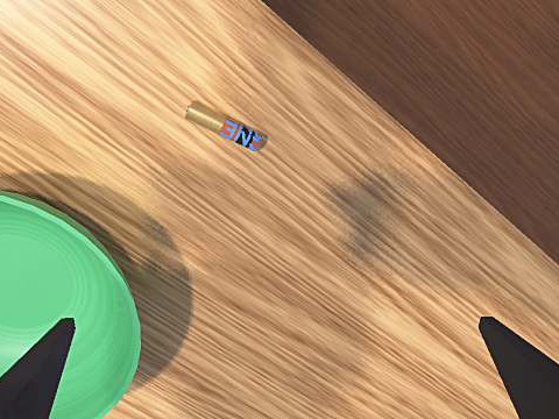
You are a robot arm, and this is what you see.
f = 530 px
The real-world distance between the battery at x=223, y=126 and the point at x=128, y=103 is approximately five centimetres.
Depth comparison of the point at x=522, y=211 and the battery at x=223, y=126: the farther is the point at x=522, y=211.
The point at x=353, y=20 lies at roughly one hundred four centimetres from the camera.
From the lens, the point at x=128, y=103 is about twenty-nine centimetres away.
